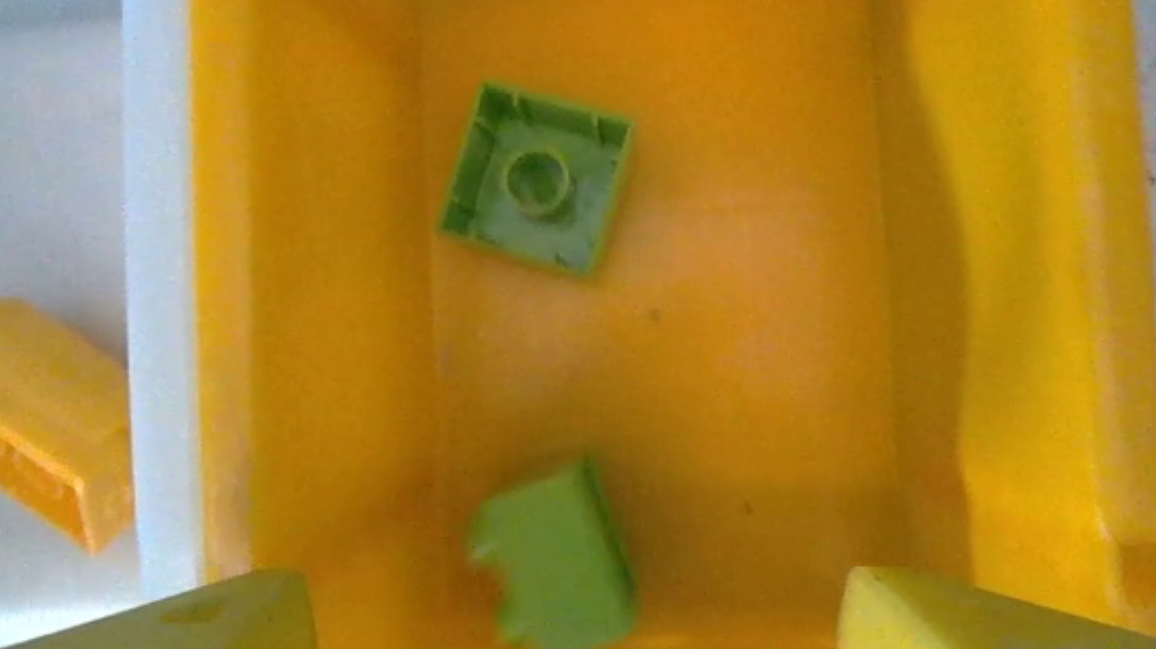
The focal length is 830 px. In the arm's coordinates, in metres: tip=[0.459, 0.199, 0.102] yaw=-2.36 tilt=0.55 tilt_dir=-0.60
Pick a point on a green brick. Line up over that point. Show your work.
Green brick: pixel (552, 559)
Where the gripper would land: (610, 520)
Error right in the picture ≈ -0.011 m
Error up in the picture ≈ -0.006 m
Picture right, in the arm's axes = (cos(yaw), sin(yaw)) = (cos(-2.36), sin(-2.36)) = (-0.710, -0.704)
Picture up, in the arm's axes = (-sin(yaw), cos(yaw)) = (0.704, -0.710)
Move = error right × picture right + error up × picture up = -0.011 × (-0.710, -0.704) + (-0.006) × (0.704, -0.710) = (0.004, 0.012) m
Goal = tip + move = (0.459, 0.199) + (0.004, 0.012) = (0.463, 0.211) m
Length of the move = √(0.004² + 0.012²) = 0.013 m
Lined up before the move (within 0.02 m)? 0.013 < 0.02, so yes
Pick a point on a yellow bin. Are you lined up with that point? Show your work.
Yellow bin: pixel (1026, 212)
Where the gripper would land: (610, 520)
Error right in the picture ≈ 0.059 m
Error up in the picture ≈ 0.048 m
Picture right, in the arm's axes = (cos(yaw), sin(yaw)) = (cos(-2.36), sin(-2.36)) = (-0.710, -0.704)
Picture up, in the arm's axes = (-sin(yaw), cos(yaw)) = (0.704, -0.710)
Move = error right × picture right + error up × picture up = 0.059 × (-0.710, -0.704) + 0.048 × (0.704, -0.710) = (-0.008, -0.076) m
Goal = tip + move = (0.459, 0.199) + (-0.008, -0.076) = (0.451, 0.123) m
Length of the move = √((-0.008)² + (-0.076)²) = 0.076 m
Lined up (within 0.02 m)? 0.076 ≥ 0.02, so no
